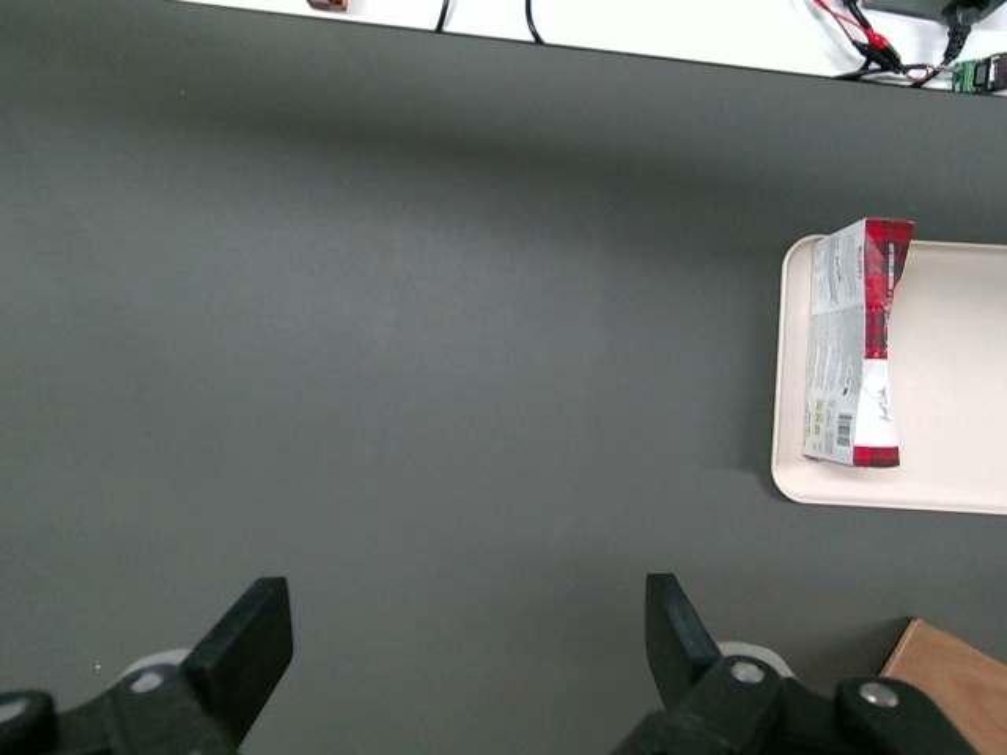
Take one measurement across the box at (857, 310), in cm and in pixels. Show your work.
Real span ≈ 20.9 cm
Opposite edges: (849, 466), (863, 221)
Span in pixels = √((863 − 849)² + (466 − 221)²) = 245 px
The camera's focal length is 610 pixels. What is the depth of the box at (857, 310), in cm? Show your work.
Distance from the camera = focal length × real span / span in pixels = 610 × 20.9 / 245 = 52.0 cm
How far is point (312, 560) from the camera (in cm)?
61.8
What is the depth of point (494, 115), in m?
0.616
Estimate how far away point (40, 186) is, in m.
0.623
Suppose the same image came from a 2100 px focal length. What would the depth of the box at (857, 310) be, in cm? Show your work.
Distance from the camera = focal length × real span / span in pixels = 2100 × 20.9 / 245 = 179.1 cm
